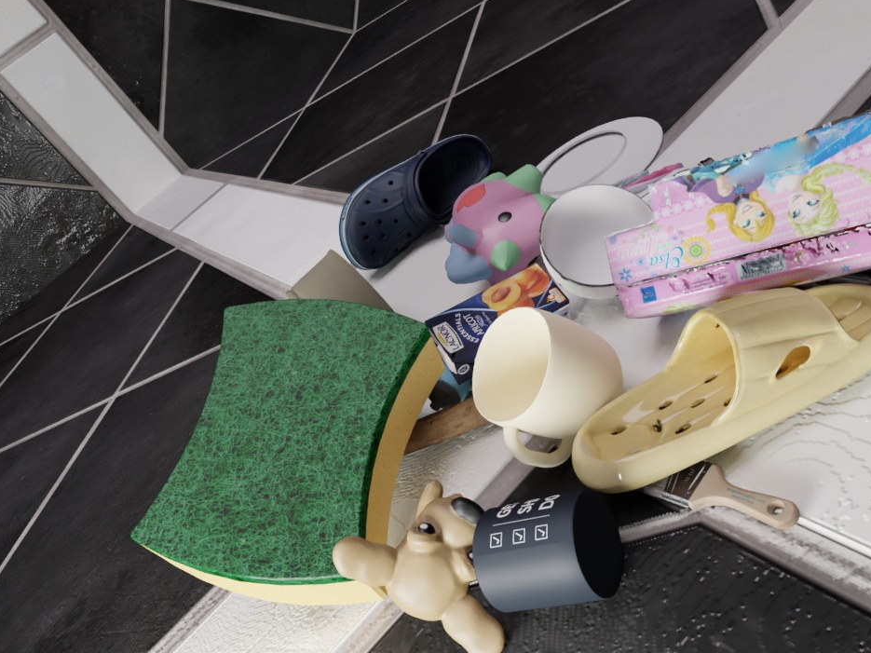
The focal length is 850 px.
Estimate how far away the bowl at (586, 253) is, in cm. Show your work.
Opposite edges: (597, 184), (597, 300)
True span ≈ 11.1 cm
Span in the image = 300 − 184 = 116 px
Depth = focal length × true span / span in the image = 850 × 11.1 / 116 = 81.3 cm
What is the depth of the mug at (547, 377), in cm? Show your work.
Opposite edges: (604, 339), (511, 454)
True span ≈ 11.8 cm
Span in the image = √((604 − 511)² + (454 − 339)²) = 148 px
Depth = focal length × true span / span in the image = 850 × 11.8 / 148 = 67.8 cm
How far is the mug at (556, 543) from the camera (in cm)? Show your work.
Opposite edges: (472, 551), (623, 551)
True span ≈ 10.6 cm
Span in the image = 623 − 472 = 151 px
Depth = focal length × true span / span in the image = 850 × 10.6 / 151 = 59.7 cm
